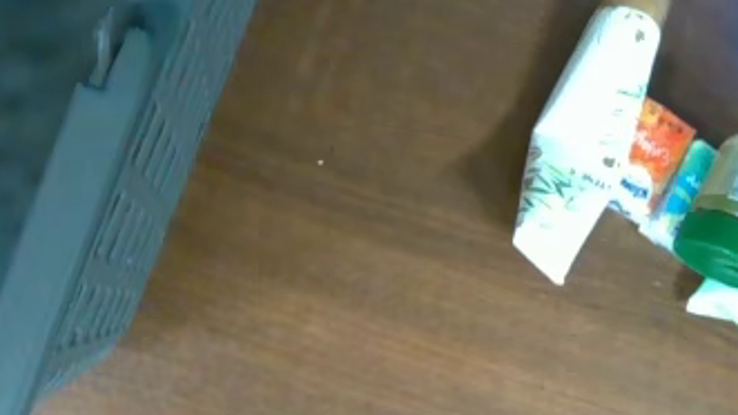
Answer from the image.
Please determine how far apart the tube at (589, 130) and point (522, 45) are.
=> about 0.086 metres
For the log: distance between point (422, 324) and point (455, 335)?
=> about 0.023 metres
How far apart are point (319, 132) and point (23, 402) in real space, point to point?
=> about 0.311 metres
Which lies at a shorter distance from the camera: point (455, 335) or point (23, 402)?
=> point (23, 402)
